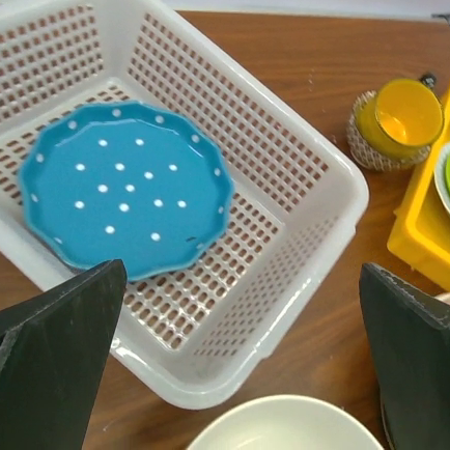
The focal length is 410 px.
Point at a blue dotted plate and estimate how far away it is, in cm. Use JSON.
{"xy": [123, 180], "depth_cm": 40.0}
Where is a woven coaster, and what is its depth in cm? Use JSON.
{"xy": [363, 153], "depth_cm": 50.4}
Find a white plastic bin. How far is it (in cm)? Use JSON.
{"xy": [10, 66], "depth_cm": 36.2}
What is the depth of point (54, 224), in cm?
35.4
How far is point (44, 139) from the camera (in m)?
0.376
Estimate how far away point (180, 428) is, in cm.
32.9
